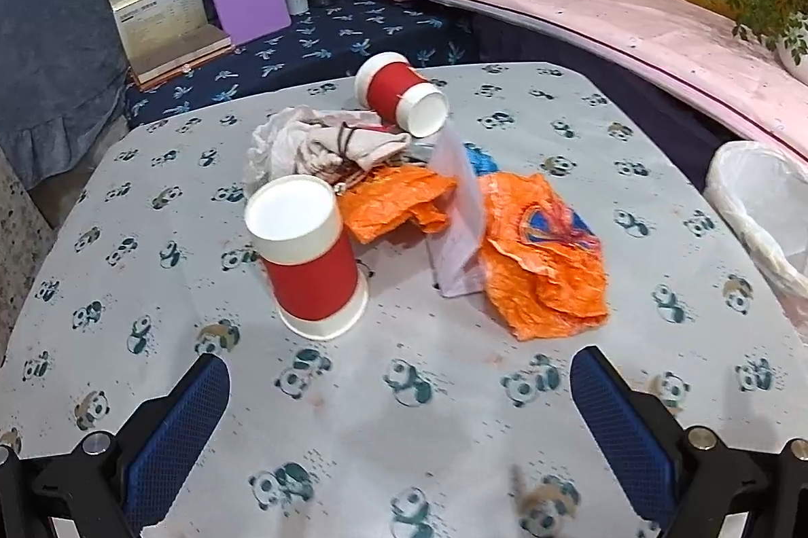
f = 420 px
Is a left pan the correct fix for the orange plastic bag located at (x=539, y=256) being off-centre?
no

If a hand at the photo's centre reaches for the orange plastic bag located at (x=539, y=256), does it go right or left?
right

